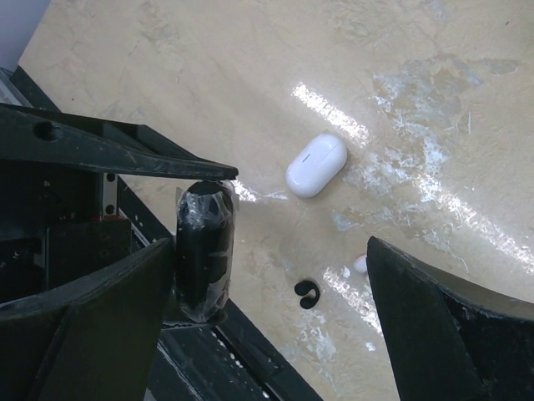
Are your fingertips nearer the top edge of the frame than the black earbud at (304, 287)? yes
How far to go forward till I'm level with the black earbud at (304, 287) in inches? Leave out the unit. 2.3
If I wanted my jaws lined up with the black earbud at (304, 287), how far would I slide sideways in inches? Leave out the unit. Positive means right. 1.2
